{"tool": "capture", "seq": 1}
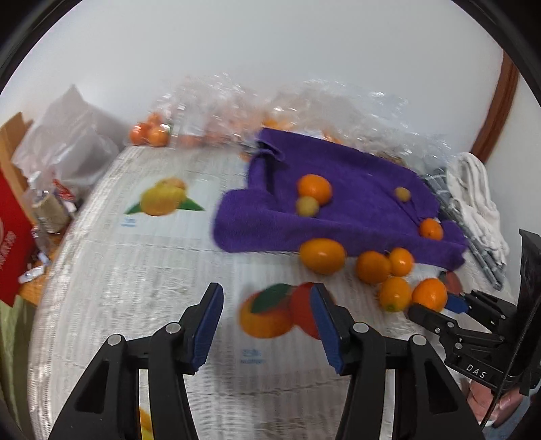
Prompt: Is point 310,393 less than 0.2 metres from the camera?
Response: yes

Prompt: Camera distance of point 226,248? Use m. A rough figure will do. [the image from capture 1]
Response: 0.18 metres

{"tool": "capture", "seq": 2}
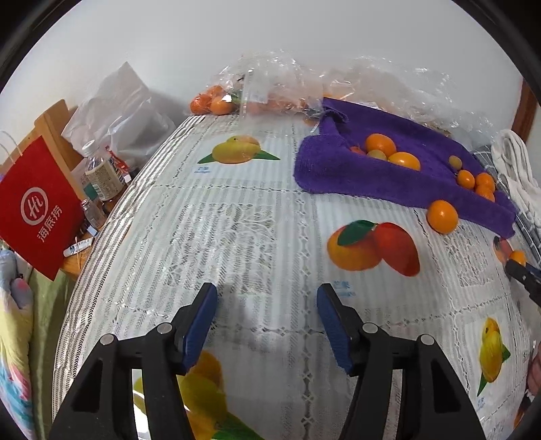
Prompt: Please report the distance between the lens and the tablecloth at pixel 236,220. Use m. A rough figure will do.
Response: 0.16 metres

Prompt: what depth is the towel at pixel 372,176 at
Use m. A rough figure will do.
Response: 0.16 metres

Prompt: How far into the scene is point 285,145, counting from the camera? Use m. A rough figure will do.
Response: 0.23 metres

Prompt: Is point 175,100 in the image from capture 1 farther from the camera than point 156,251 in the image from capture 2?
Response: yes

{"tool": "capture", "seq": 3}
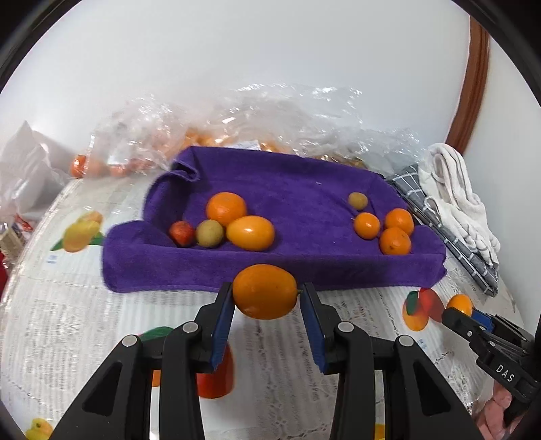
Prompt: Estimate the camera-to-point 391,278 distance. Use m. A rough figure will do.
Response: 0.18 metres

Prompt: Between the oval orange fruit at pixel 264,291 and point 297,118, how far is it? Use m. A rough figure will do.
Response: 0.34 metres

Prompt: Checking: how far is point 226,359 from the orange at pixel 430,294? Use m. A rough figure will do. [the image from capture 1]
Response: 0.19 metres

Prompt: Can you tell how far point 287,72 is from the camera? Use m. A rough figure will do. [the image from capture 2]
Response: 0.27 metres

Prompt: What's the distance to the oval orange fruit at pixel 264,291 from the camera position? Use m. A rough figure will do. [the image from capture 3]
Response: 0.10 metres

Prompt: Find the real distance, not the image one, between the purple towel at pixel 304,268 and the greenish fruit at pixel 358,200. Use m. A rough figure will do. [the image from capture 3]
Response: 0.17 metres

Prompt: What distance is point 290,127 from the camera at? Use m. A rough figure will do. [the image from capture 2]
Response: 0.27 metres

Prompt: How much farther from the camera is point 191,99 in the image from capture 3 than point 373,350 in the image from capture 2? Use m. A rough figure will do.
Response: 0.25 metres

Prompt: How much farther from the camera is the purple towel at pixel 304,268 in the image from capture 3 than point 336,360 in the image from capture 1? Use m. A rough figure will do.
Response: 0.08 metres

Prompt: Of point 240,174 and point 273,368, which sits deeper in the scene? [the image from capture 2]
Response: point 240,174

